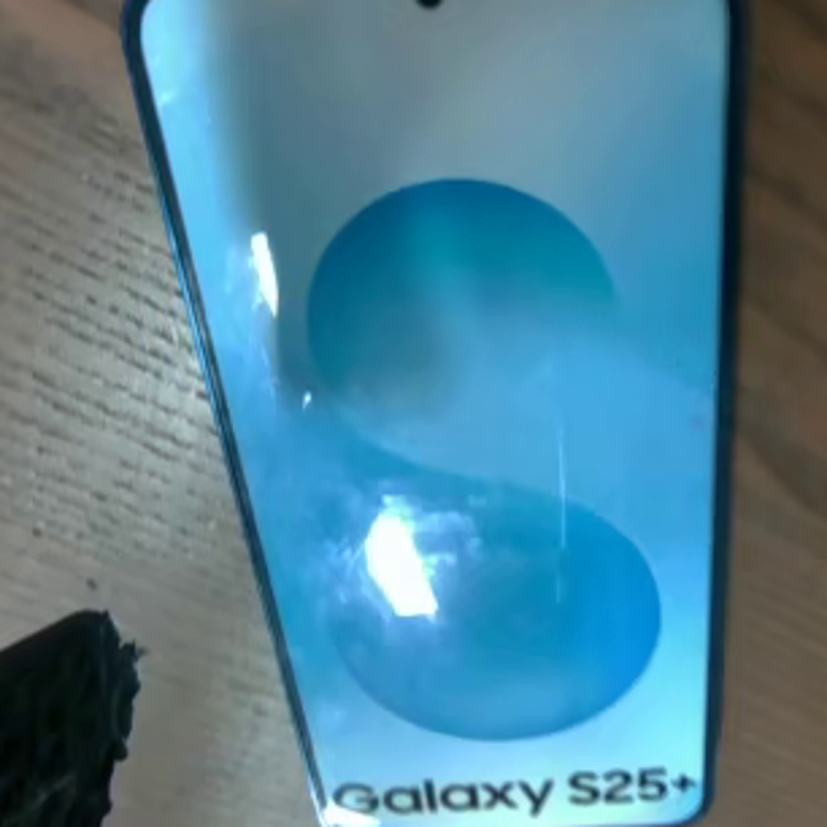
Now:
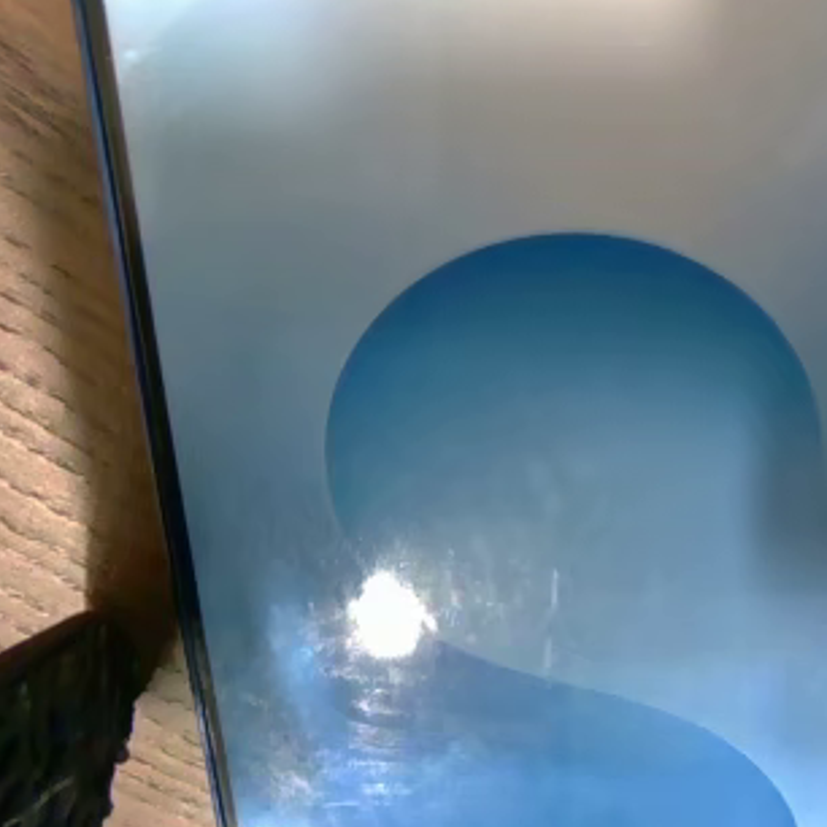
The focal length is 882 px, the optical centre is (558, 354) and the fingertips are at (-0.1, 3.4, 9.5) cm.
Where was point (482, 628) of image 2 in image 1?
[417, 443]
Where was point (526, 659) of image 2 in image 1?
[457, 467]
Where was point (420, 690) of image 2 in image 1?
[388, 492]
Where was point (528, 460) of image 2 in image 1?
[432, 322]
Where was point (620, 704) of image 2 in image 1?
[522, 493]
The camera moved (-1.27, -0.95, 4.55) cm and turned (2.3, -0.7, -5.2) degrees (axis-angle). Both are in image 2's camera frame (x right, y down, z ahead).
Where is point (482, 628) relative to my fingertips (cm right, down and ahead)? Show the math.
Same point in image 1: (417, 443)
Lens distortion: small
Without the rotation = (417, 443) rotated by (-2.3, 0.7, 5.2) degrees = (418, 466)
Disparity in y = 466 − 628 = -162 px
Pixels from centre = 466 − 354 = 112 px
Depth = (focal length × move down − pixels from centre × move ahead) ÷ disparity = (882 × (-0.95) − 112 × 4.55) ÷ (-162) = (-837.9 − 509.6) ÷ (-162) = -1347.5 ÷ (-162) = 8.3 cm
Right of the camera = (x − centre x) × depth ÷ focal length = (482 − 558) × 8.3 ÷ 882 = -0.7 cm
Down from the camera = (y − centre y) × depth ÷ focal length = (628 − 354) × 8.3 ÷ 882 = 2.6 cm
From the fingertips = (right, down, depth) − fingertips = (-0.7, 2.6, 8.3) − (-0.1, 3.4, 9.5) = (-0.6, -0.8, -1.2) cm
Is that point where the fingertips would close? maybe
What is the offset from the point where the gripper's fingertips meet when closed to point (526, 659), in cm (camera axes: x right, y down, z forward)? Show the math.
Same point in image 1: (457, 467)
Lens distortion: small
Without the rotation = (457, 467) rotated by (-2.3, 0.7, 5.2) degrees = (456, 494)
Disparity in y = 494 − 659 = -165 px
Pixels from centre = 494 − 354 = 140 px
Depth = (focal length × move down − pixels from centre × move ahead) ÷ disparity = (882 × (-0.95) − 140 × 4.55) ÷ (-165) = (-837.9 − 637) ÷ (-165) = -1474.9 ÷ (-165) = 8.9 cm
Right of the camera = (x − centre x) × depth ÷ focal length = (526 − 558) × 8.9 ÷ 882 = -0.3 cm
Down from the camera = (y − centre y) × depth ÷ focal length = (659 − 354) × 8.9 ÷ 882 = 3.1 cm
From the fingertips = (right, down, depth) − fingertips = (-0.3, 3.1, 8.9) − (-0.1, 3.4, 9.5) = (-0.2, -0.3, -0.6) cm
Is that point where the fingertips would close? yes
